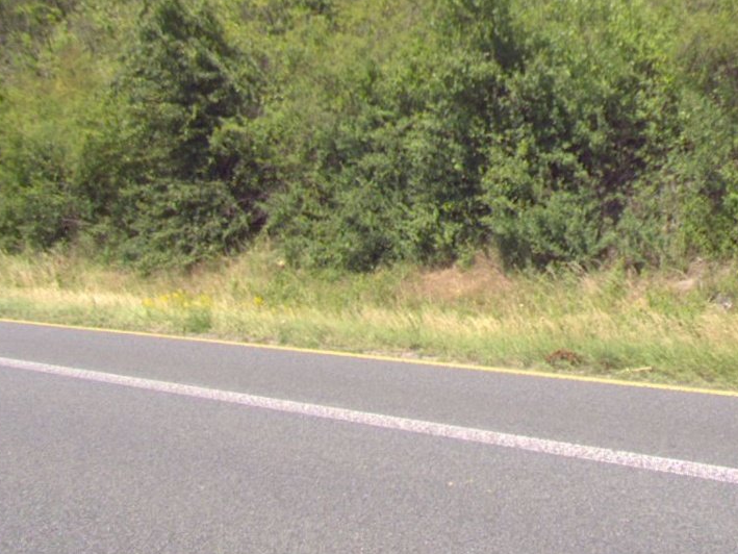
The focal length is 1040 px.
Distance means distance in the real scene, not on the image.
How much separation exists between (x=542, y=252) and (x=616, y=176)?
1.59 m

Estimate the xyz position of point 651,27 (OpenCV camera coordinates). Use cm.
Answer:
(417, -357, 1497)

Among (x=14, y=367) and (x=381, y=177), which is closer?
(x=14, y=367)

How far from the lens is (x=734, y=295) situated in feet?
40.3

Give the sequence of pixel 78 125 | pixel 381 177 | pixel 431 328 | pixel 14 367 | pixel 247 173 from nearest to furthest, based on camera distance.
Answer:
1. pixel 14 367
2. pixel 431 328
3. pixel 381 177
4. pixel 247 173
5. pixel 78 125

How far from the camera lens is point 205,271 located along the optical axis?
778 inches

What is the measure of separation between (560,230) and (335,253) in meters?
4.78

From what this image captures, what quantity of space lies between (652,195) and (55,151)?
14.4 meters

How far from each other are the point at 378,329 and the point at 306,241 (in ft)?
18.4

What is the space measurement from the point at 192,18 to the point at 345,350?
31.7 feet

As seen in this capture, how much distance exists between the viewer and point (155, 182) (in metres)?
20.1

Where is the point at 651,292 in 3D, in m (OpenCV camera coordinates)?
(3.37, 0.18, 12.26)

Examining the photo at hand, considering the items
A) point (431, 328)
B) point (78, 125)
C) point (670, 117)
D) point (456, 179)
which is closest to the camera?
point (431, 328)

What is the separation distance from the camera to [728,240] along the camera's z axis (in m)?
13.1

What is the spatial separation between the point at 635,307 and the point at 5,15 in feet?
95.2

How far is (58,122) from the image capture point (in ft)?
83.8

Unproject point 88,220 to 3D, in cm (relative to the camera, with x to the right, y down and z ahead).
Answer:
(-606, -121, 2288)

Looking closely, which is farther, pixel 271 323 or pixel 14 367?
pixel 271 323

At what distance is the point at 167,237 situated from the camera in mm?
20281

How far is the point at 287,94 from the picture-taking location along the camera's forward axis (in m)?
18.3

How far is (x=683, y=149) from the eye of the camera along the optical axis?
47.5 feet

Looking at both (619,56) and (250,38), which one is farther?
(250,38)

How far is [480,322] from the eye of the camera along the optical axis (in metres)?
13.4
